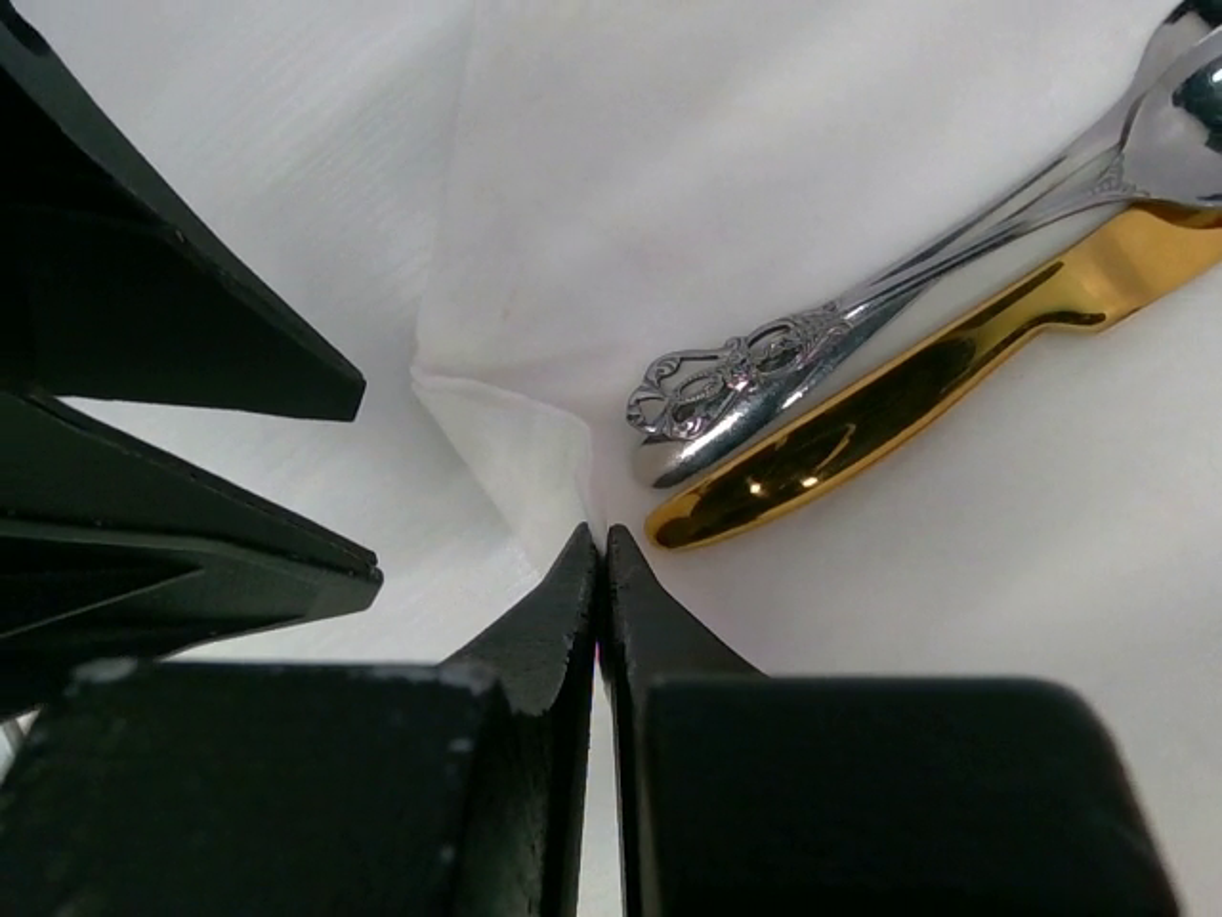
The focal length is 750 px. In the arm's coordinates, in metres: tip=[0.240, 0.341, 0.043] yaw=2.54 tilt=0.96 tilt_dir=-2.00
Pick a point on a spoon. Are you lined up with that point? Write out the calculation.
Spoon: pixel (701, 402)
Going straight down, the gripper lands at: (629, 541)
Gap right in the image: about 0.017 m
Gap up in the image: about 0.032 m
Image right, in the arm's axes = (cos(yaw), sin(yaw)) = (cos(2.54), sin(2.54)) = (-0.824, 0.566)
Image up, in the arm's axes = (-sin(yaw), cos(yaw)) = (-0.566, -0.824)
Move = gap right * image right + gap up * image up = 0.017 * (-0.824, 0.566) + 0.032 * (-0.566, -0.824) = (-0.032, -0.017) m
Goal = tip + move = (0.240, 0.341) + (-0.032, -0.017) = (0.208, 0.324) m
Length of the move = sqrt((-0.032)^2 + (-0.017)^2) = 0.036 m
Lined up (within 0.02 m)? 0.036 >= 0.02, so no
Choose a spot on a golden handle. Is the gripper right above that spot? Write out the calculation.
Golden handle: pixel (1135, 258)
Going straight down, the gripper lands at: (629, 541)
Gap right in the image: about 0.107 m
Gap up in the image: about 0.060 m
Image right, in the arm's axes = (cos(yaw), sin(yaw)) = (cos(2.54), sin(2.54)) = (-0.824, 0.566)
Image up, in the arm's axes = (-sin(yaw), cos(yaw)) = (-0.566, -0.824)
Move = gap right * image right + gap up * image up = 0.107 * (-0.824, 0.566) + 0.060 * (-0.566, -0.824) = (-0.122, 0.011) m
Goal = tip + move = (0.240, 0.341) + (-0.122, 0.011) = (0.118, 0.352) m
Length of the move = sqrt((-0.122)^2 + 0.011^2) = 0.122 m
Lined up (within 0.02 m)? 0.122 >= 0.02, so no
